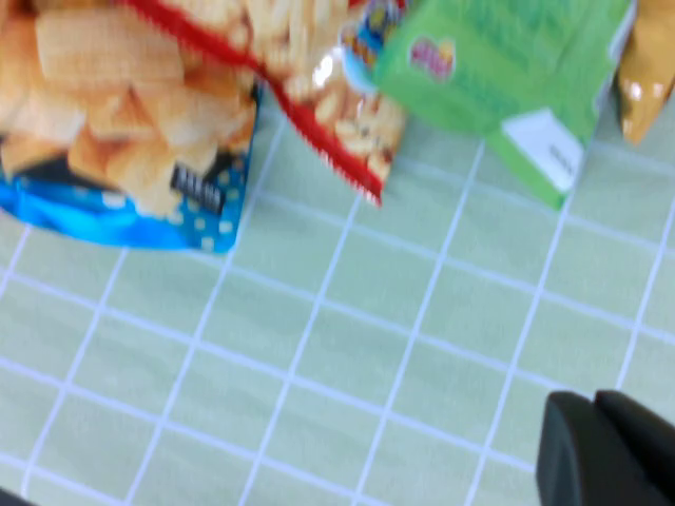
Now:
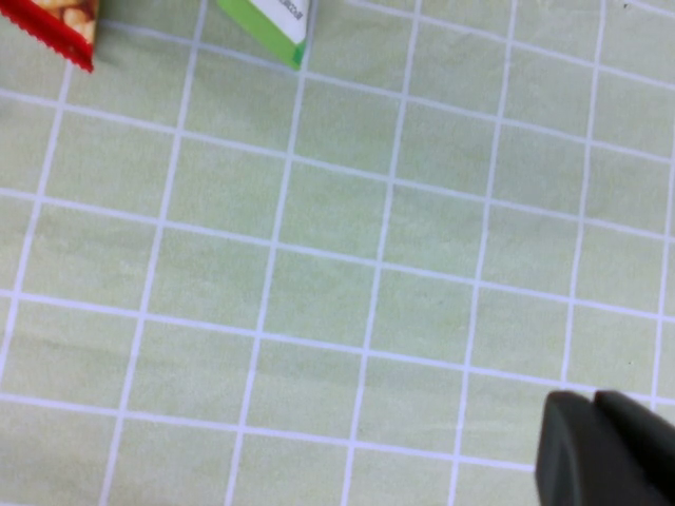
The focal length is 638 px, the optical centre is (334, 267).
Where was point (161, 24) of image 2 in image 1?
[441, 163]
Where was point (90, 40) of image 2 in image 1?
[383, 178]
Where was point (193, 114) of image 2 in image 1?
[457, 244]
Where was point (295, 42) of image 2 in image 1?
[561, 190]
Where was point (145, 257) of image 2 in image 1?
[396, 367]
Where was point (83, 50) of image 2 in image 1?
[376, 185]
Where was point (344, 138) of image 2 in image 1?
[596, 282]
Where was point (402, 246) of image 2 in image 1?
[642, 396]
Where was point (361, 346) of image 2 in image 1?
hidden
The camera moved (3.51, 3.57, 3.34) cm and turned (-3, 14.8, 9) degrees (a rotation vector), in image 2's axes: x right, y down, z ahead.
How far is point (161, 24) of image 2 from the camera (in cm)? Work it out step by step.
Same point in image 1: (441, 163)
Lens distortion: small
With the camera's turn undone = (441, 163) rotated by (3, -14.8, -9) degrees = (256, 127)
Shift in y = 127 - 24 = 103 px
Pixels from centre = 127 - 267 = -140 px
Depth = (focal length * move down - pixels from centre * move ahead) / shift = (638 * 3.57 - (-140) * 3.34) / 103 = (2277.66 - (-467.6)) / 103 = 2745.26 / 103 = 26.7 cm
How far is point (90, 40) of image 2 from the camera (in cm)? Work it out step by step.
Same point in image 1: (383, 178)
Lens distortion: small
With the camera's turn undone = (383, 178) rotated by (3, -14.8, -9) degrees = (199, 148)
Shift in x = 199 - 90 = 109 px
Pixels from centre = 199 - 334 = -135 px
Depth = (focal length * move right - pixels from centre * move ahead) / shift = (638 * 3.51 - (-135) * 3.34) / 109 = (2239.38 - (-450.9)) / 109 = 2690.28 / 109 = 24.7 cm
